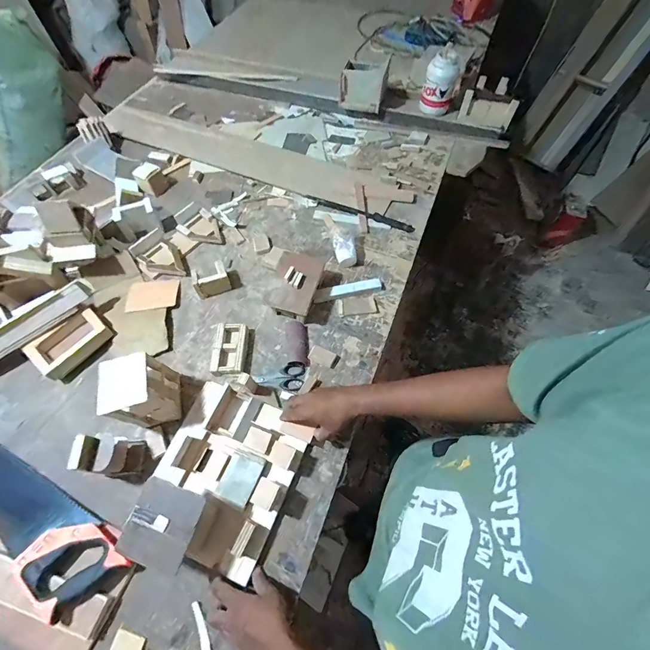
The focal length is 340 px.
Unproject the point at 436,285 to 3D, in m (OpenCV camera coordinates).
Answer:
(0.586, -0.209, 1.778)

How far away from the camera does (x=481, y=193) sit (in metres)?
2.055

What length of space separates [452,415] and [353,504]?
101.6cm

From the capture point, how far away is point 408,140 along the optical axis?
1117mm

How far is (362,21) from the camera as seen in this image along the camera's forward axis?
176.7 cm

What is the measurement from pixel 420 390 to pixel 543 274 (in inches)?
68.05

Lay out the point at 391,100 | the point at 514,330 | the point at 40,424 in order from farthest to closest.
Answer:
the point at 514,330 → the point at 391,100 → the point at 40,424

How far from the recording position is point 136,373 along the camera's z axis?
586mm

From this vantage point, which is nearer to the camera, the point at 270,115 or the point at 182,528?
the point at 182,528

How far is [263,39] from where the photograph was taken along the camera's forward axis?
1318mm

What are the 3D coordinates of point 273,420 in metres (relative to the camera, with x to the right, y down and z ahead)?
(-0.101, 0.189, 0.671)

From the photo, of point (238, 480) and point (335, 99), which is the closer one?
point (238, 480)

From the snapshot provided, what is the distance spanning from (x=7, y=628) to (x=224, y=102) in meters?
1.534

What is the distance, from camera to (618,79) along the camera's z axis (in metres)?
1.707

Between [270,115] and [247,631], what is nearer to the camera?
[247,631]

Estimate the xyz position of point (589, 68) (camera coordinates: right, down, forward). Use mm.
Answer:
(1472, -1426, 1879)

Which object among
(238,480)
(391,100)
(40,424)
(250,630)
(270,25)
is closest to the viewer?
(250,630)

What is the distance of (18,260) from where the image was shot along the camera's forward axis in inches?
28.80

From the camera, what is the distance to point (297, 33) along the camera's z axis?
1298 mm

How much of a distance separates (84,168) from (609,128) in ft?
8.114

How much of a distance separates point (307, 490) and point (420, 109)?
1.200 m

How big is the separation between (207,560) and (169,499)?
13.6 cm

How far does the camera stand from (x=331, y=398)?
1.843 feet
